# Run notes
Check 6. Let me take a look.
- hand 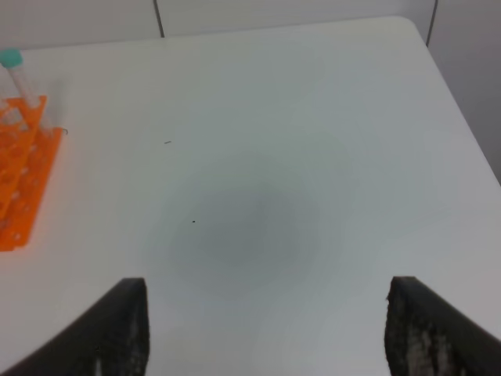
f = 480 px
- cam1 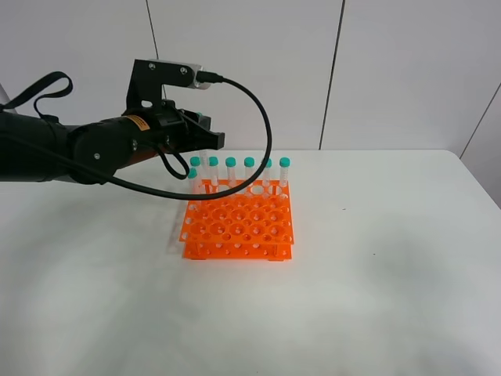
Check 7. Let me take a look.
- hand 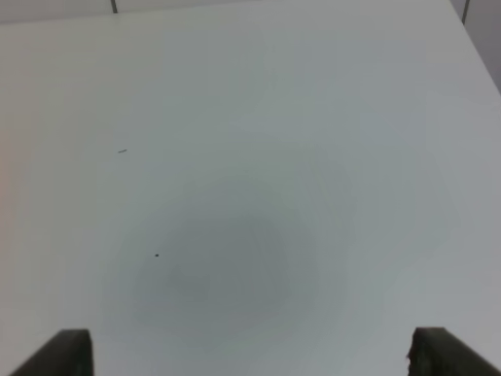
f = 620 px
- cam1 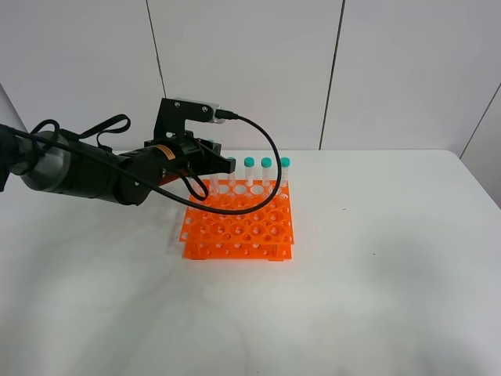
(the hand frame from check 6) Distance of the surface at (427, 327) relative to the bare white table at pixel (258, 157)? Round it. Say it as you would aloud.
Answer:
Forty-two centimetres
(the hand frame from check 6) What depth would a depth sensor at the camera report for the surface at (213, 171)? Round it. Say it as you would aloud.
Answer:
Fifty-one centimetres
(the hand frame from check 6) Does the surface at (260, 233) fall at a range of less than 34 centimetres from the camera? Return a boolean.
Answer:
False
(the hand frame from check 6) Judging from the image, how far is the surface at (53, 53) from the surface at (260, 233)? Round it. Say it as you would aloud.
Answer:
Forty-two centimetres
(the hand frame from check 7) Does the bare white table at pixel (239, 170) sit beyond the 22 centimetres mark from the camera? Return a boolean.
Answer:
True
